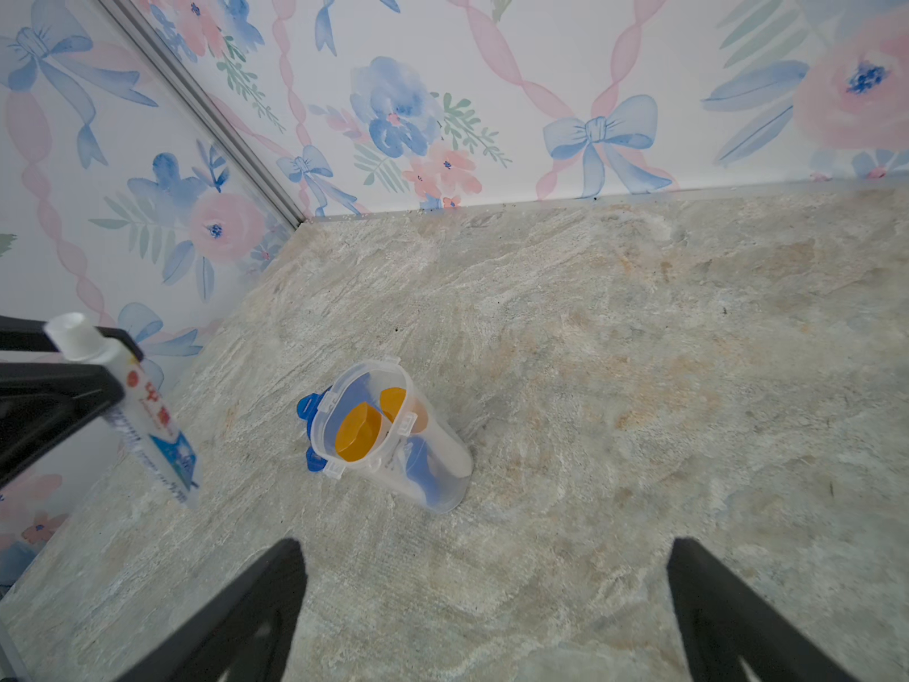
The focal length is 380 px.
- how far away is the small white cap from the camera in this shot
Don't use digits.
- fourteen centimetres
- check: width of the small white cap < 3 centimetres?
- yes
